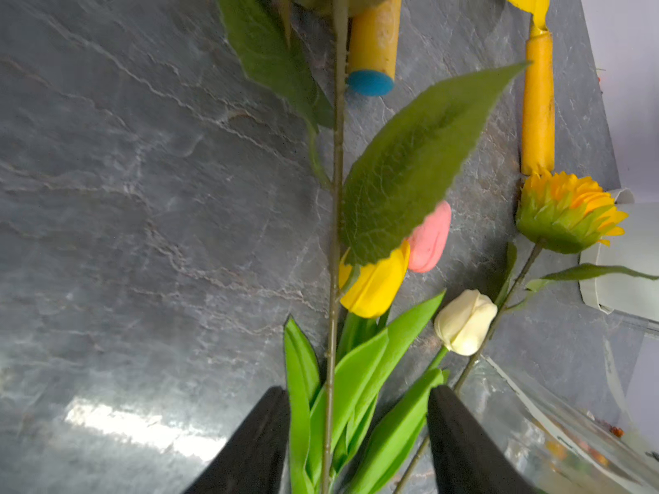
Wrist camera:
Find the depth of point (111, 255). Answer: approx. 0.115 m
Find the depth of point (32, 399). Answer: approx. 0.110 m
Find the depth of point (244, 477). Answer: approx. 0.066 m
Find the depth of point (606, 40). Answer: approx. 0.294 m
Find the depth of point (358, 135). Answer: approx. 0.160 m
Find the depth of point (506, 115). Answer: approx. 0.223 m
